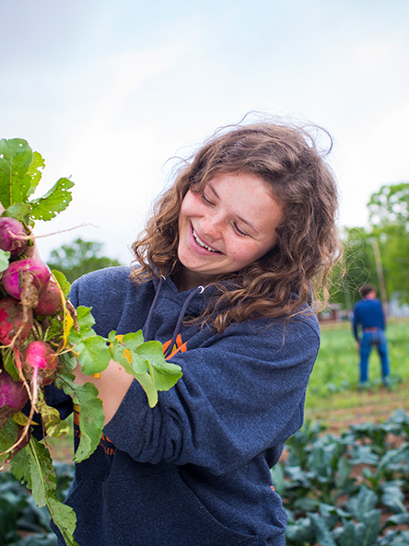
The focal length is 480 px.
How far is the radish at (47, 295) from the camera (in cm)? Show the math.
Endpoints: (52, 274), (37, 316)
True span ≈ 8.5 cm
Span in the image = √((52 − 37)² + (316 − 274)²) = 45 px
Depth = focal length × true span ÷ span in the image = 480 × 8.5 ÷ 45 = 90.7 cm
